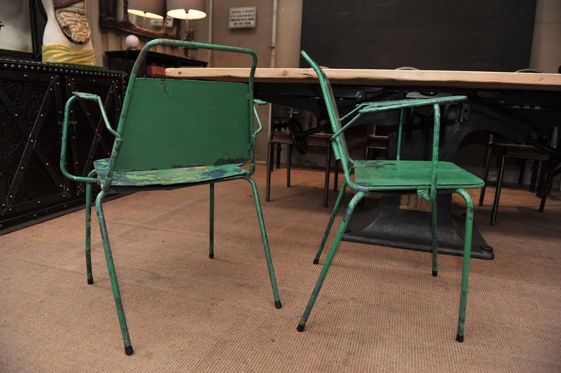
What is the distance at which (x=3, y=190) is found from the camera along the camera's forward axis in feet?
5.88

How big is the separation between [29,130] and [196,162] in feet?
4.46

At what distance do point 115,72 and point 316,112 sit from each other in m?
1.35

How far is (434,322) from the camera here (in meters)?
1.14

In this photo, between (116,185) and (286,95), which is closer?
(116,185)

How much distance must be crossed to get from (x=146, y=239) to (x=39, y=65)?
104 cm

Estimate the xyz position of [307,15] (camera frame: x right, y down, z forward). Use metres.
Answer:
(0.28, -1.74, 3.83)

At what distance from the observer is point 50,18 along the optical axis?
2.29m

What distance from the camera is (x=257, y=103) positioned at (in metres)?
1.25

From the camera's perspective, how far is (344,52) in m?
3.75

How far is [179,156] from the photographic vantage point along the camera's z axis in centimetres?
99

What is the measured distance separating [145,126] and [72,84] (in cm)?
150

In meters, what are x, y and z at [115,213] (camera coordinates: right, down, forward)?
(-0.95, 0.16, 2.17)

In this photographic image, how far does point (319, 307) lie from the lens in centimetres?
121

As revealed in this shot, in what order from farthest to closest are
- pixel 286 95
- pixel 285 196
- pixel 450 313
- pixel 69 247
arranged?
1. pixel 285 196
2. pixel 286 95
3. pixel 69 247
4. pixel 450 313

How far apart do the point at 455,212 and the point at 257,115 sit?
1.69 metres

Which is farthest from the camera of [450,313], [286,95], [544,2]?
[544,2]

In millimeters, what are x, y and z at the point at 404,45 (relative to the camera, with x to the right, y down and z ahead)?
(1179, -1340, 3590)

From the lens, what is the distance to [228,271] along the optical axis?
57.6 inches

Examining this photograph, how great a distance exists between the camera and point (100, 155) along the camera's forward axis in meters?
2.36

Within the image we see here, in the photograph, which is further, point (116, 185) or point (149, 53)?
point (149, 53)

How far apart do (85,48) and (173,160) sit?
198 cm

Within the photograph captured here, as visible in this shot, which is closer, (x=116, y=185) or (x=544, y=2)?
(x=116, y=185)
